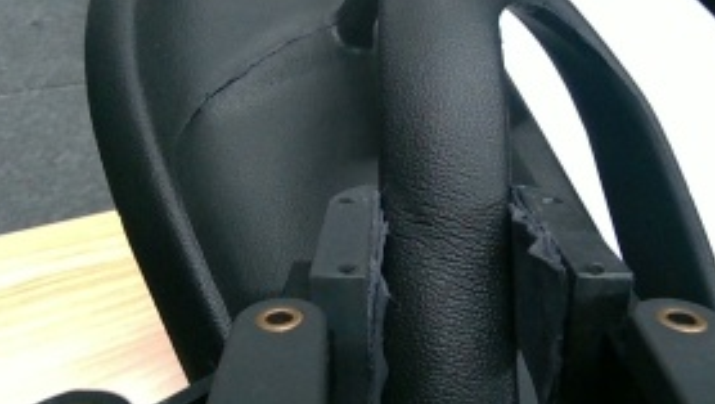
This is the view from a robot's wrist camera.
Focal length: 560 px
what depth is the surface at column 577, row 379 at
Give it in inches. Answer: 3.0 inches.
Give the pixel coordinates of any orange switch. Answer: No orange switch in this image.
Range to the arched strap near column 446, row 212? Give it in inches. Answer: 3.9 inches.
